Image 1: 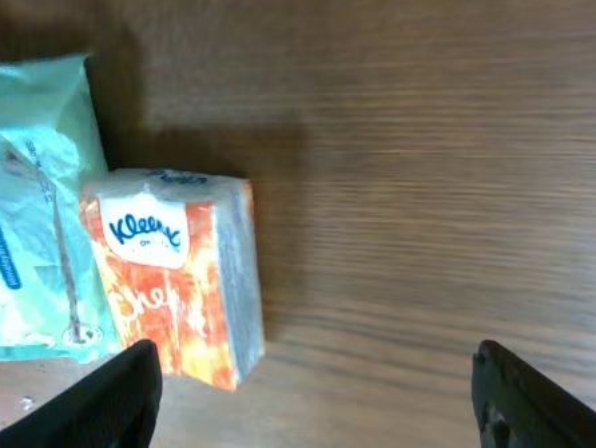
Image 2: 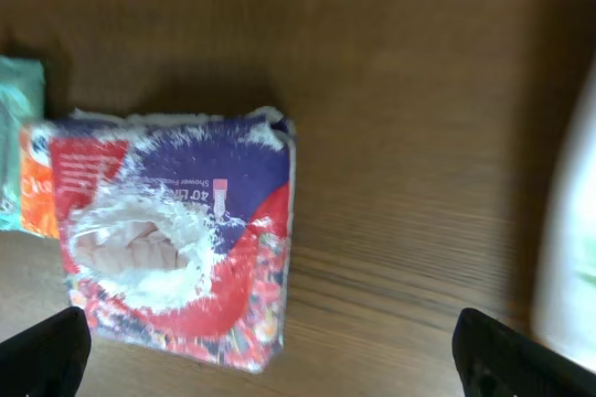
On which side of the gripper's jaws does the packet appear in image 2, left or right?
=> left
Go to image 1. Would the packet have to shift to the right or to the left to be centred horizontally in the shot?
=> right
